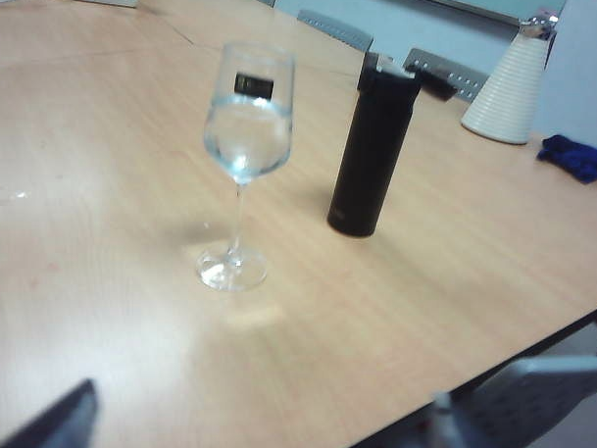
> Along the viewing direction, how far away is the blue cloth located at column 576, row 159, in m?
0.950 m, roughly.
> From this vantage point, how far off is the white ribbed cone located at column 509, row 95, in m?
Depth: 1.041 m.
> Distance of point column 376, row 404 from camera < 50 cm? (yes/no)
Yes.
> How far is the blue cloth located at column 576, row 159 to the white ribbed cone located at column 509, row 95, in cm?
The distance is about 21.3 cm.
